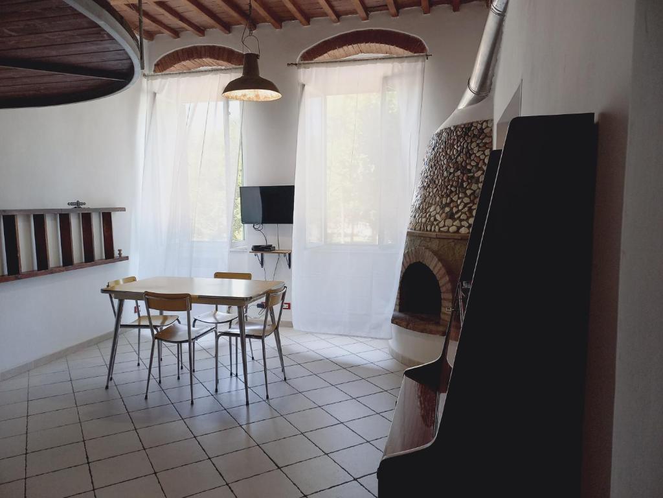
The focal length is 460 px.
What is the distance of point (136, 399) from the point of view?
3.36 m

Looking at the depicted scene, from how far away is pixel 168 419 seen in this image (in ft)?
10.0

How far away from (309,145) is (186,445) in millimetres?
3184

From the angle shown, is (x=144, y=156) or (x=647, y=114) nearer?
(x=647, y=114)

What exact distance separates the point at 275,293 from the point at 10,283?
2301 millimetres

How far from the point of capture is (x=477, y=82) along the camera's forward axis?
356 centimetres

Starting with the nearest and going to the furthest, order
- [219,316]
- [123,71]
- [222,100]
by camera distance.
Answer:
[123,71] → [219,316] → [222,100]

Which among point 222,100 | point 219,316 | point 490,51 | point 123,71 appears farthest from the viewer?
point 222,100

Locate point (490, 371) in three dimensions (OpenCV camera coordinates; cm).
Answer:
(42, 32, 122)

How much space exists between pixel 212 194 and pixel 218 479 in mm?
3352

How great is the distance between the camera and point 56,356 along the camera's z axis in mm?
4281

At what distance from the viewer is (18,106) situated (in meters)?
2.25

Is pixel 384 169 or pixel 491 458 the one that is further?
pixel 384 169

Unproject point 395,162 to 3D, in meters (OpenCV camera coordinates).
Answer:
(0.65, -0.87, 4.61)

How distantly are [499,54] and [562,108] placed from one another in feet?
6.86

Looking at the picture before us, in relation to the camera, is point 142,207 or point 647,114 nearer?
point 647,114

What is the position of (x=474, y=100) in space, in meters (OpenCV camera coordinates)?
(1.17, -1.21, 3.74)

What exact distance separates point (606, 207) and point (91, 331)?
4.89 m

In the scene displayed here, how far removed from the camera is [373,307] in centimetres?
478

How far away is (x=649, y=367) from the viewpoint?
3.01ft

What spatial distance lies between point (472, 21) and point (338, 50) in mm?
1377

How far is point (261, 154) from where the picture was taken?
5172mm

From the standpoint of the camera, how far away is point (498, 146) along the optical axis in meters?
3.16
